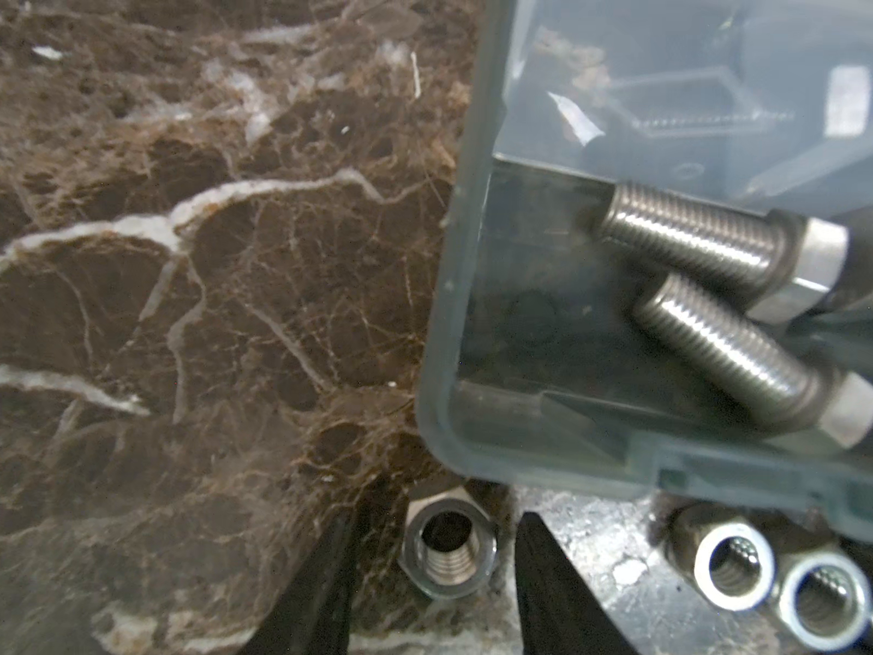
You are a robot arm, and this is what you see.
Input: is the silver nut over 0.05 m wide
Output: Nope
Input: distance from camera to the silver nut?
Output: Roughly 0.10 m
